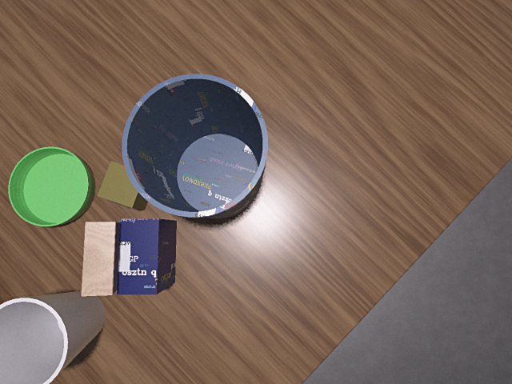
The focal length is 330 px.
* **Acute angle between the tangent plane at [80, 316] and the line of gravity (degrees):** 7 deg
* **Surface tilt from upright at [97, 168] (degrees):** 90 deg
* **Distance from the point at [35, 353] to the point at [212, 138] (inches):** 10.8 inches
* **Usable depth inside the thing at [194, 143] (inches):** 5.3 inches
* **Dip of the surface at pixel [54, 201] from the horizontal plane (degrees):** 0 deg
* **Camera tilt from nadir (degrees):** 6 deg
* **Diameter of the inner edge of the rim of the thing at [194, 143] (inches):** 3.8 inches
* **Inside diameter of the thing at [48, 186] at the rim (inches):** 3.3 inches
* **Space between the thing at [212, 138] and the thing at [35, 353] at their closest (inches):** 4.9 inches
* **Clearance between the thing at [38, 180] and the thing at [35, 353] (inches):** 2.8 inches
